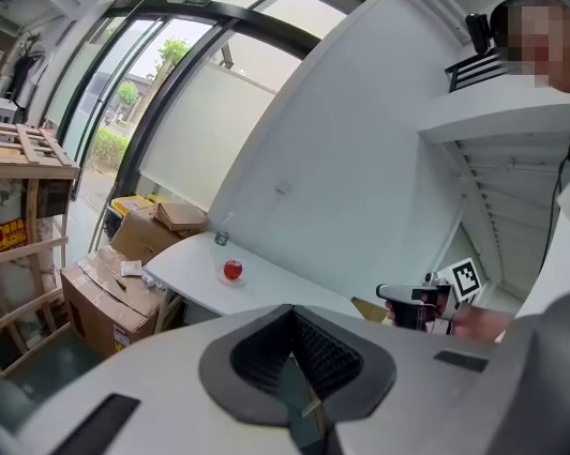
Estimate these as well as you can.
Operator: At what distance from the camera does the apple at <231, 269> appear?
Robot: The depth is 63.7 centimeters.
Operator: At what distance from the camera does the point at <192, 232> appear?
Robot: The depth is 85.9 centimeters.
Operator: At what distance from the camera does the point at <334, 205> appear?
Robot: The depth is 115.1 centimeters.
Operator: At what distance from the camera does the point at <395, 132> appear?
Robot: The depth is 109.7 centimeters.
